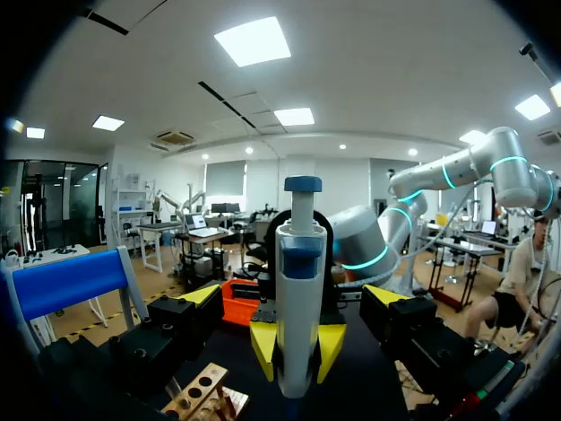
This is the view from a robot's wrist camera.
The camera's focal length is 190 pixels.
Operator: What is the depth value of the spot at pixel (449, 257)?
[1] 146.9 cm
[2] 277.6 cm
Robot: 2
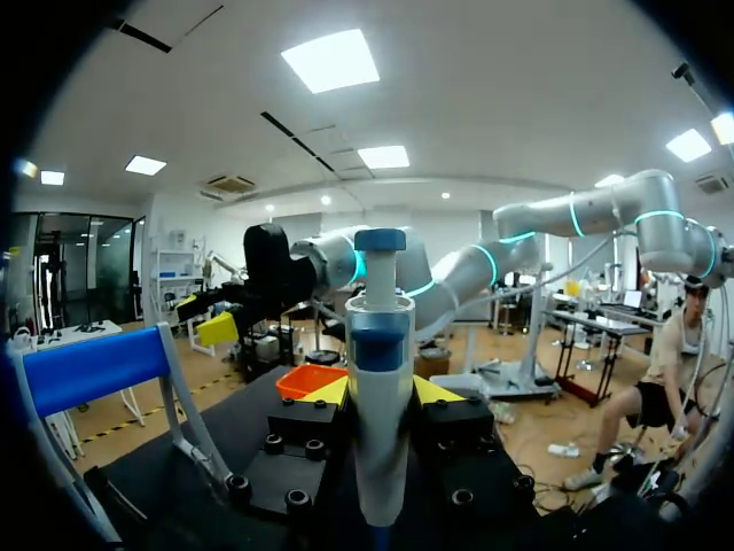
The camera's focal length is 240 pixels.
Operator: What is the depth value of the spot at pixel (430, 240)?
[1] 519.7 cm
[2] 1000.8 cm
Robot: 1
